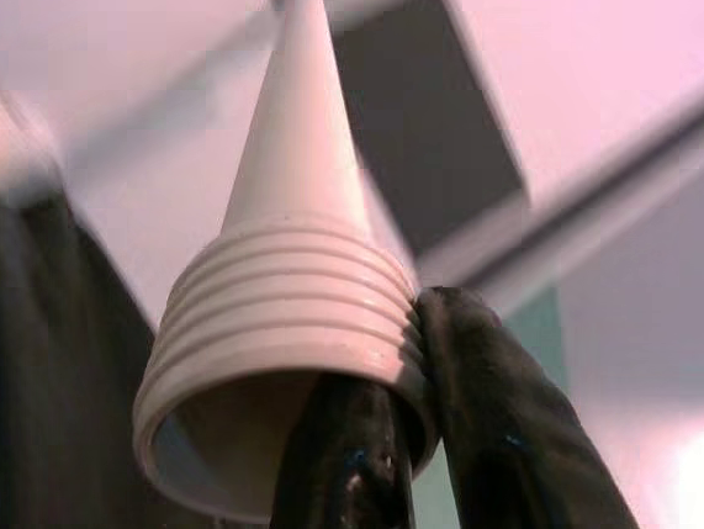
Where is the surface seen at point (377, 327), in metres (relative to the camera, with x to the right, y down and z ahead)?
(0.004, 0.009, 0.071)

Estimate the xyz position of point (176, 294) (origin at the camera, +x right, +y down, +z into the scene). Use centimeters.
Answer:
(-2.7, 0.4, 7.7)

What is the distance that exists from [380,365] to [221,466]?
0.036 m

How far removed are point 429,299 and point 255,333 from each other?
0.095 ft

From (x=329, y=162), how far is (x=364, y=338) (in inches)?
2.10

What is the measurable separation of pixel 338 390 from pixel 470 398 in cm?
1.7

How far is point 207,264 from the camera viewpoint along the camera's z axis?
0.247ft

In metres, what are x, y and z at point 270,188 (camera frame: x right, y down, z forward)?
(-0.016, -0.015, 0.100)

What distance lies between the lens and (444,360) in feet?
0.224

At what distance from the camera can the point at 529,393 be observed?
62mm

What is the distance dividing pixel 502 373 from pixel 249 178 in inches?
2.65

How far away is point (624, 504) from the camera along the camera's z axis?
0.061 m

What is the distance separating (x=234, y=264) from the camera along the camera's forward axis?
0.241 ft

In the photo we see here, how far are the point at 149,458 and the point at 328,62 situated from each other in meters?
0.125

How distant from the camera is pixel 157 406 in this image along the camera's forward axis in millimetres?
66

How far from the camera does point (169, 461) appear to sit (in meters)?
0.077

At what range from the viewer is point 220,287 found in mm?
71

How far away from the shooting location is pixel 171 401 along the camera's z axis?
0.214 feet
